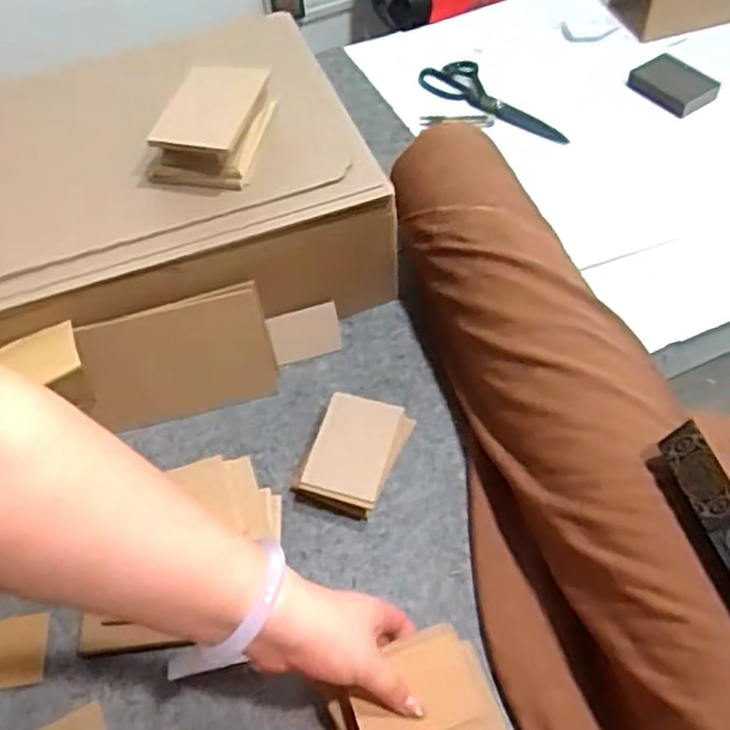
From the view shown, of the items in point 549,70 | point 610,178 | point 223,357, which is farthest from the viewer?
point 549,70

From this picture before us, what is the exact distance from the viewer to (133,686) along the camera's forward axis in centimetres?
57.6

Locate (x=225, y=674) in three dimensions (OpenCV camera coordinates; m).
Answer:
(-0.113, 0.252, 0.575)

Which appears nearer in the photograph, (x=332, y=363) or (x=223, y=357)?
(x=223, y=357)

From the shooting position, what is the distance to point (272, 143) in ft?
2.301

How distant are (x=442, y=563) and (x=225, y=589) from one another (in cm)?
25.7

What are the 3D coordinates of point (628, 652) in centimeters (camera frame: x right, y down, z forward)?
(18.1, 19.8, 49.3)

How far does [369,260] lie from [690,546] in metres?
0.406

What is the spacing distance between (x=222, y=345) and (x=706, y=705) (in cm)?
46.5

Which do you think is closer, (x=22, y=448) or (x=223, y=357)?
(x=22, y=448)

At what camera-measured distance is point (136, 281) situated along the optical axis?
0.631 m

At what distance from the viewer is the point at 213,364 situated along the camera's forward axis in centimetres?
66.0

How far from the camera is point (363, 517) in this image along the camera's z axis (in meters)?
0.648

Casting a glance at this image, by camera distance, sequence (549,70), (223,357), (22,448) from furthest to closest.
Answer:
(549,70) → (223,357) → (22,448)

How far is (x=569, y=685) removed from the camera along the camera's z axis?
0.538 m

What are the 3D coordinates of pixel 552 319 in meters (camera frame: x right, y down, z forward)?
(0.162, -0.039, 0.614)

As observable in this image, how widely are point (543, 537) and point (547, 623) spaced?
6.9cm

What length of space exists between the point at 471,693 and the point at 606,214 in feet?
1.912

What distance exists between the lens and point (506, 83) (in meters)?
1.022

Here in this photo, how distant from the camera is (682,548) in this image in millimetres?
486

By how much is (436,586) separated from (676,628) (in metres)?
0.205

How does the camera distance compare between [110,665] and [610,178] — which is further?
[610,178]

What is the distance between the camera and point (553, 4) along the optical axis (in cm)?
112.4
